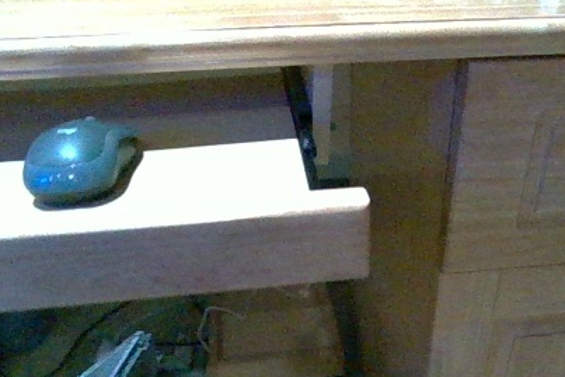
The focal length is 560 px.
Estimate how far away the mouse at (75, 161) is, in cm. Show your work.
Physical size ≈ 6.3 cm
Opposite edges: (23, 173), (134, 149)
Size in pixels = √((134 − 23)² + (173 − 149)²) = 114 px
Distance = focal length × physical size / size in pixels = 560 × 6.3 / 114 = 30.9 cm
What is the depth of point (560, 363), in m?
0.611
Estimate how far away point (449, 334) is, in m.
0.561
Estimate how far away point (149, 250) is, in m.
0.263
